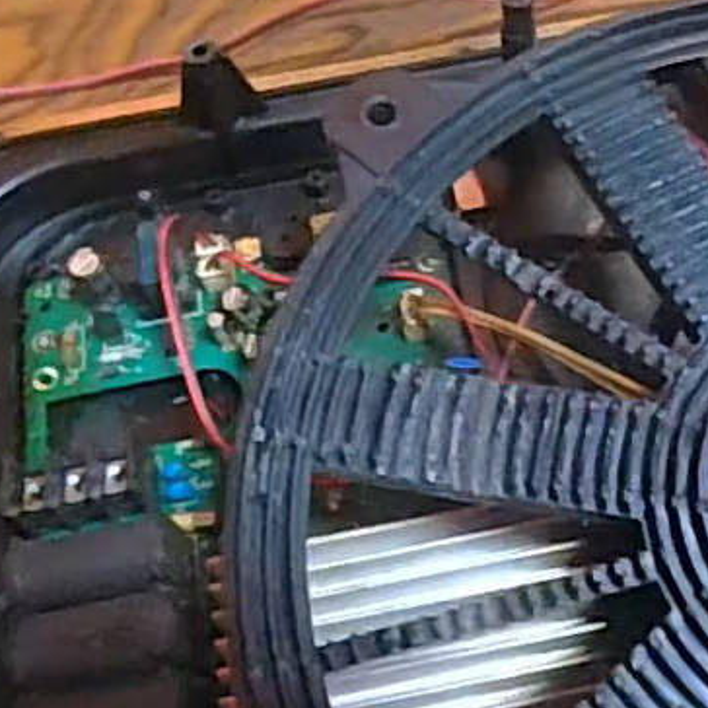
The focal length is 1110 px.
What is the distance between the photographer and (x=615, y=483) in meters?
0.20

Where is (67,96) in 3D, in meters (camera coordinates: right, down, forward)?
(-0.087, -0.080, 0.354)

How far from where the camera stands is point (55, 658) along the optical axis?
0.782 feet

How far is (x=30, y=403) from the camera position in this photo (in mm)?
296

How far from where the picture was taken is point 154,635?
24.2cm

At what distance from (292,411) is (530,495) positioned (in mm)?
47

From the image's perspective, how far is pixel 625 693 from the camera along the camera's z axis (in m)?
0.18

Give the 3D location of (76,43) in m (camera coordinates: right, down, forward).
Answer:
(-0.087, -0.099, 0.367)

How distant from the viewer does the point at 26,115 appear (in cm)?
35.2

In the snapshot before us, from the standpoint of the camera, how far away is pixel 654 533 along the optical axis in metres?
0.19

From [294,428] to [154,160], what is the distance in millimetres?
139

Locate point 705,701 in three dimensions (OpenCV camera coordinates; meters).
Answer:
(0.059, 0.058, 0.181)

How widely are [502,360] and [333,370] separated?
2.23 inches

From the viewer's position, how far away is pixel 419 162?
8.98 inches

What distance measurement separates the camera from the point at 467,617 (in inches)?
7.62
